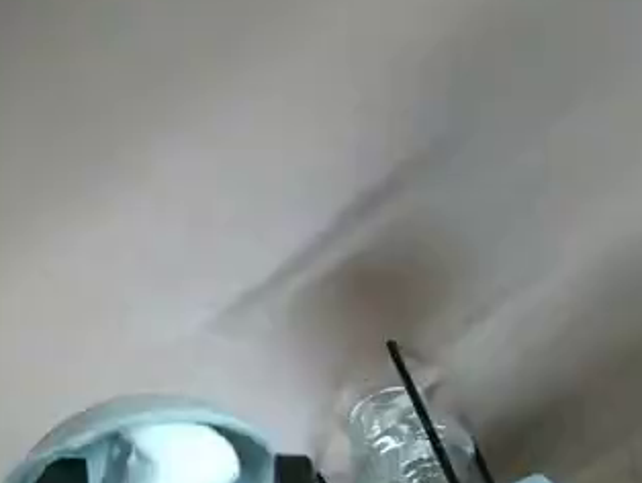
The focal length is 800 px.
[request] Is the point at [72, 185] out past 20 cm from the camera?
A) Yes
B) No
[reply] A) Yes
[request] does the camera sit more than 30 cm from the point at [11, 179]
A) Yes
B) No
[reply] A) Yes
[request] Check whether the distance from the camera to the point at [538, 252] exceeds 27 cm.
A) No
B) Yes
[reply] B) Yes
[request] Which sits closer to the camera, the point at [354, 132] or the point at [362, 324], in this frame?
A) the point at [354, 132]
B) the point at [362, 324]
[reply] A) the point at [354, 132]
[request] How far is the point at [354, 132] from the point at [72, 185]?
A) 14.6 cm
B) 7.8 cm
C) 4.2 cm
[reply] A) 14.6 cm
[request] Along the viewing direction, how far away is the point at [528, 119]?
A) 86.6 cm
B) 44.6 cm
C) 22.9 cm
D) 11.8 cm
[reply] B) 44.6 cm
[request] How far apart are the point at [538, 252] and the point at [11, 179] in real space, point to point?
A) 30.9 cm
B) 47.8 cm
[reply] A) 30.9 cm
